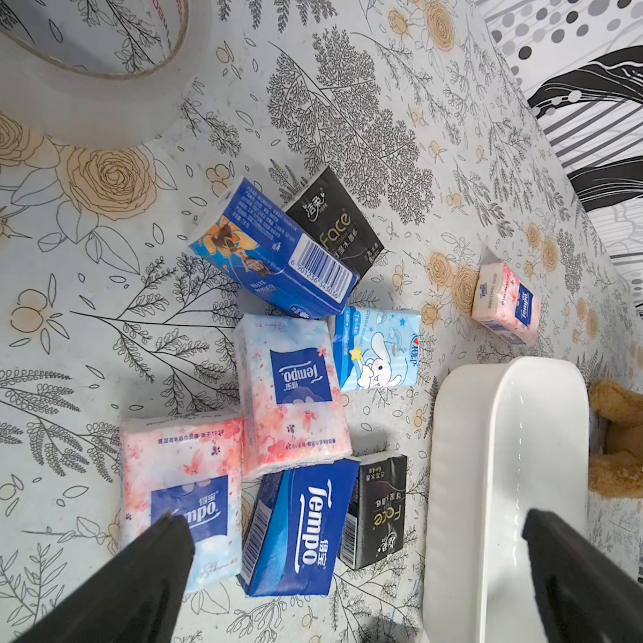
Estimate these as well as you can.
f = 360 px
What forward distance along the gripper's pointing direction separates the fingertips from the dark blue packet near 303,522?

The forward offset of the dark blue packet near 303,522 from the gripper's fingertips along the gripper's axis is 7 cm.

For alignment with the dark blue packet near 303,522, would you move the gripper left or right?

The dark blue packet near 303,522 lies to the gripper's left.

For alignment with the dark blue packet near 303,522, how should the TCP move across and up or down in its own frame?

The sideways and vertical offset from the gripper's axis to the dark blue packet near 303,522 is 3 cm left and 10 cm down.

